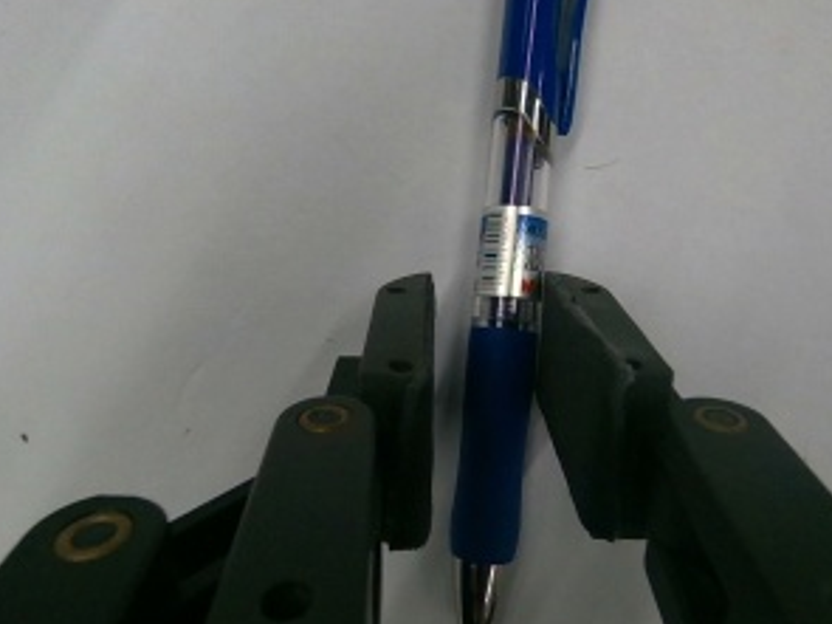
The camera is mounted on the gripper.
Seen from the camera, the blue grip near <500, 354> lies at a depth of 4 inches.
